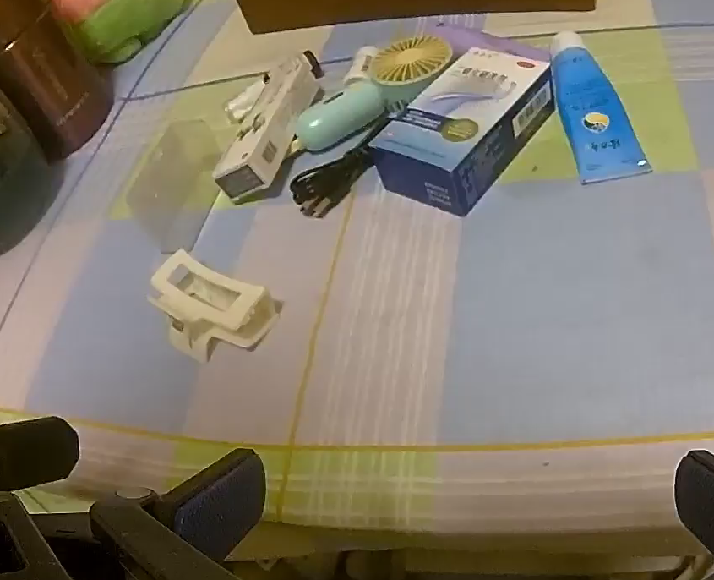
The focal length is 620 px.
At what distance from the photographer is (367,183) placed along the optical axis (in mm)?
421

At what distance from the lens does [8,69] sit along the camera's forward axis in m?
0.506

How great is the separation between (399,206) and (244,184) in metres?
0.111

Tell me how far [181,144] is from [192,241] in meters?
0.072

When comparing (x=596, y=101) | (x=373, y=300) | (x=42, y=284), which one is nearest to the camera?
(x=373, y=300)

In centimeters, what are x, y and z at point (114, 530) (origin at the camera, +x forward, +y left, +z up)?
(7.9, 3.5, -3.2)

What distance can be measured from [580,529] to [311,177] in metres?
0.270

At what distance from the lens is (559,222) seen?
0.352 m

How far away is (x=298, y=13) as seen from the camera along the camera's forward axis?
0.571 meters

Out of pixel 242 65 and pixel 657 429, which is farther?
pixel 242 65

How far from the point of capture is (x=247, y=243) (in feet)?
1.383

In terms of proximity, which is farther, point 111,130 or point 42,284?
point 111,130

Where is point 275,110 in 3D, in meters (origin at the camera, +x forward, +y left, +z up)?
(0.444, 0.061, 0.129)

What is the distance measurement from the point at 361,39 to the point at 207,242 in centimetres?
24.2

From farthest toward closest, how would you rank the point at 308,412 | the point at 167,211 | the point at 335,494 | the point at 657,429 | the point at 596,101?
the point at 167,211, the point at 596,101, the point at 308,412, the point at 335,494, the point at 657,429

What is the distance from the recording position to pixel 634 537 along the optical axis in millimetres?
244

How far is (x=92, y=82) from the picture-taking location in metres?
0.584

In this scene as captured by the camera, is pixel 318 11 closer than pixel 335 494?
No

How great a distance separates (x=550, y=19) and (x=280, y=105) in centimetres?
23.7

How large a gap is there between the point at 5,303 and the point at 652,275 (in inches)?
19.20

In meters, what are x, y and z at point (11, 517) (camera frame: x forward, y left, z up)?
(0.077, 0.051, -0.031)

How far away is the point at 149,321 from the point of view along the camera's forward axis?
1.333ft

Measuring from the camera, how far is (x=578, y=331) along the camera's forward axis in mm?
306
